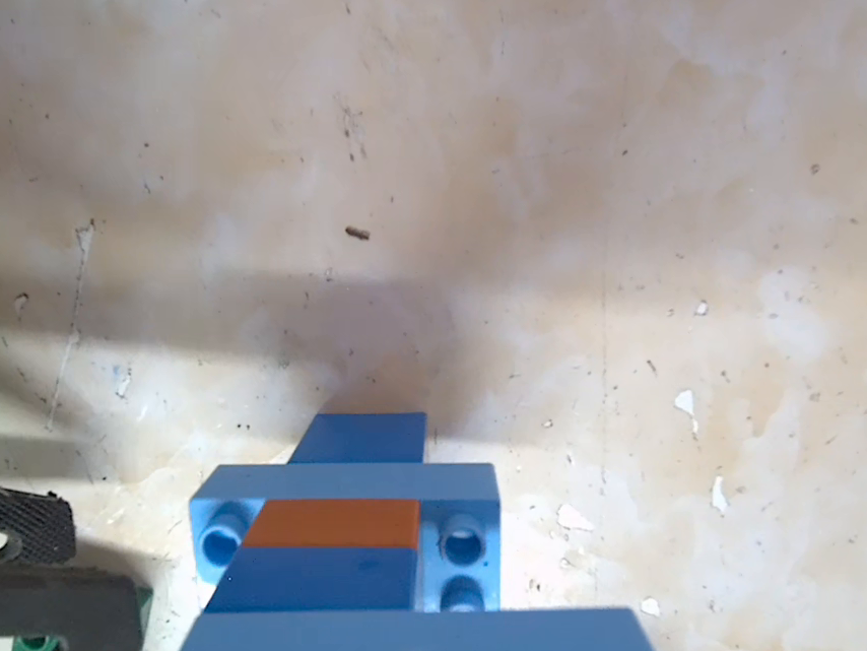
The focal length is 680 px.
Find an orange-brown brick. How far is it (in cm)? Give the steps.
Location: (292, 523)
Endpoints: (254, 522), (419, 524)
Apparent size = √((419 − 254)² + (524 − 522)²) = 165 px
True size ≈ 3.1 cm
Depth = focal length × true size / apparent size = 680 × 3.1 / 165 = 12.8 cm
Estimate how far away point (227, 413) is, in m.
0.195
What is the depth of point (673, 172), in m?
0.172
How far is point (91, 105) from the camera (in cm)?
17.6
